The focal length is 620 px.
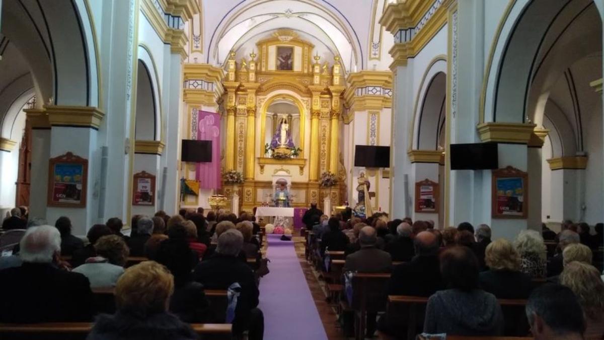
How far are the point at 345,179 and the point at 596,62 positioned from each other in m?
12.9

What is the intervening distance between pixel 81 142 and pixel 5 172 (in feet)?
30.4

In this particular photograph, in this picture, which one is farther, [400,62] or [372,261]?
[400,62]

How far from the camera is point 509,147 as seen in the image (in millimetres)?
9195

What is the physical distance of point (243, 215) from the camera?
12.0 metres

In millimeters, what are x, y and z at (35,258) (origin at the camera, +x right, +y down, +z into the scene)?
(-1510, 502, 3502)

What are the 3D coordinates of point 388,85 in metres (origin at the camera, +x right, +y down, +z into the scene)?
(2.91, -2.82, 20.73)

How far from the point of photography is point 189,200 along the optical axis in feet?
64.3

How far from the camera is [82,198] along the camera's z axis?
28.1 ft

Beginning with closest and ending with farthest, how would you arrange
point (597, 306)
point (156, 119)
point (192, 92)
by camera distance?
point (597, 306) → point (156, 119) → point (192, 92)

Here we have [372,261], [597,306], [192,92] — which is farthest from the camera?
[192,92]

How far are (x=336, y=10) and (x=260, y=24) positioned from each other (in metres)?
4.00

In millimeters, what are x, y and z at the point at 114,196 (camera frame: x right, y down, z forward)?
(-2876, 400, 9453)

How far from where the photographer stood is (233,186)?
2428 cm

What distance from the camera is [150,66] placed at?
39.0ft

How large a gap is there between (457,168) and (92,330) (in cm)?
769

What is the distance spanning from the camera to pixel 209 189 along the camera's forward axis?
20625mm

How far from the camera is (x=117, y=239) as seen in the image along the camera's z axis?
15.5 feet

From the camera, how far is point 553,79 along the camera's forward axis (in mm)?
10969

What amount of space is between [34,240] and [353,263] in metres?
3.59

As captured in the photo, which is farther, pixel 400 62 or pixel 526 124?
pixel 400 62

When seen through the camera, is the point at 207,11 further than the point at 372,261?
Yes

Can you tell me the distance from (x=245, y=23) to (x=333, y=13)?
398cm
